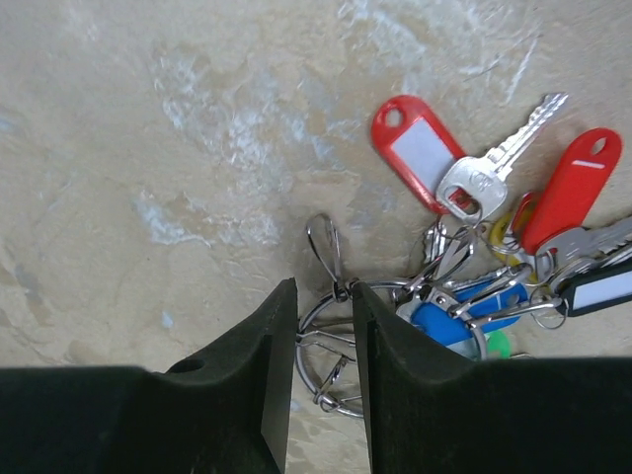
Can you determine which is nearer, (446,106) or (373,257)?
(446,106)

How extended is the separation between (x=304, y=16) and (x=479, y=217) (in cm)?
9.1

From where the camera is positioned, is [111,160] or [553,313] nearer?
[111,160]

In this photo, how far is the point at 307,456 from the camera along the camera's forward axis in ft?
0.71

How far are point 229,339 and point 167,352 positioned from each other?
11.4 cm

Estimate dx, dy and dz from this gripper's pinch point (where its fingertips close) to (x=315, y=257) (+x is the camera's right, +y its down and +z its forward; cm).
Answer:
(-0.2, -1.0, 0.8)

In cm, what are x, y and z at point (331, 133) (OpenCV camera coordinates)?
(0.3, -3.8, 13.6)

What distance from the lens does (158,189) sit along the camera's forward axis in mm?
146

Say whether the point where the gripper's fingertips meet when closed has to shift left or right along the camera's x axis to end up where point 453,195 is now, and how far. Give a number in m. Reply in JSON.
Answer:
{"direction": "right", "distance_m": 0.049}

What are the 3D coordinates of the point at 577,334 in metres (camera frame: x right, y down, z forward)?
(0.115, 0.041, 0.172)

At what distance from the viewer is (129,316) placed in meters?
0.17

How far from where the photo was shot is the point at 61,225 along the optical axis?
15.4 centimetres

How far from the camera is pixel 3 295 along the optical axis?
170 mm

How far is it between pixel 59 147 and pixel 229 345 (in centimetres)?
11.1

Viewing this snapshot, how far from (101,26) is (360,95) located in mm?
86

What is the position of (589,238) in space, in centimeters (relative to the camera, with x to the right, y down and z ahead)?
(10.1, -0.1, 14.5)

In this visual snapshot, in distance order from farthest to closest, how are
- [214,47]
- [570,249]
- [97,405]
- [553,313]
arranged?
[553,313] → [570,249] → [214,47] → [97,405]

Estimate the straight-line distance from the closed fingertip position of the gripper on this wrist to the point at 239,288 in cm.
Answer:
3.8

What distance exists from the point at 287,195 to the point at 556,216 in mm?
97

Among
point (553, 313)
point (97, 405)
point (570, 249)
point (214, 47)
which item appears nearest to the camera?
point (97, 405)

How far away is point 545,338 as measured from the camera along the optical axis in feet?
0.57

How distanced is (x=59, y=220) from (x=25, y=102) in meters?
0.04

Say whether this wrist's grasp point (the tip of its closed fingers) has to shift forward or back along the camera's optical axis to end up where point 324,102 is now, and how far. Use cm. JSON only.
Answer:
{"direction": "back", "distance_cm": 1.9}

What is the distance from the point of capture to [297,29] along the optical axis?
12.1cm

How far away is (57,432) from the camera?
0.100 ft

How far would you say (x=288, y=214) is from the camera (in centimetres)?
15.0

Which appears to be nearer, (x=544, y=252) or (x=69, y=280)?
(x=544, y=252)
